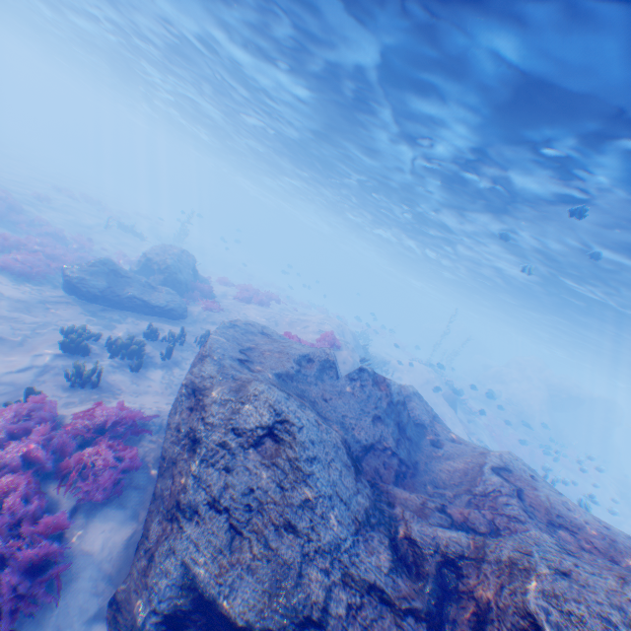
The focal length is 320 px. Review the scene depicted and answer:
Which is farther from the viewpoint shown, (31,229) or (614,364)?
(614,364)

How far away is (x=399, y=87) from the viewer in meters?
10.9

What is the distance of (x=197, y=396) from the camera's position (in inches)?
275

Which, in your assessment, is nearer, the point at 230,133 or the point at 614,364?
the point at 230,133

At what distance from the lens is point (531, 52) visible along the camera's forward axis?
7289 millimetres

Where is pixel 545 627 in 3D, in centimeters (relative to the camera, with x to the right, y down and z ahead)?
(256, 348, 351)

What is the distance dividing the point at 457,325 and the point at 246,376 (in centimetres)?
5769

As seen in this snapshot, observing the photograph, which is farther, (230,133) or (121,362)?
(230,133)

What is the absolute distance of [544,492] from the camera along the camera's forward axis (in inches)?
278

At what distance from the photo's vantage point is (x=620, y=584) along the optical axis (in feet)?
12.2

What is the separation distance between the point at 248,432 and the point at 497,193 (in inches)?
571

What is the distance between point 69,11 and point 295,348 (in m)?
30.4

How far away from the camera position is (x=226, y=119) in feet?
86.4

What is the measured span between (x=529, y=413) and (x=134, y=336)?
1451 inches

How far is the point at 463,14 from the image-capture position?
24.0 ft

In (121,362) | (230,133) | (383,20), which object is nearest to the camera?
(383,20)

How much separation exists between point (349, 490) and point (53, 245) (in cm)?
2147

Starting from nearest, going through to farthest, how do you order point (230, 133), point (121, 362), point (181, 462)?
point (181, 462) → point (121, 362) → point (230, 133)

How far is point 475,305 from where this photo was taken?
4750 centimetres

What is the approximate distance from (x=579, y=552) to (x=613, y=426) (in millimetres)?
47725

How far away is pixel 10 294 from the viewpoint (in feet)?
37.0

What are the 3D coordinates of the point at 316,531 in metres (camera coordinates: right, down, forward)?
(0.02, 3.34, 4.87)

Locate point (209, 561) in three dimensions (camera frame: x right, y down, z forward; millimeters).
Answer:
(-1577, 3661, 4695)
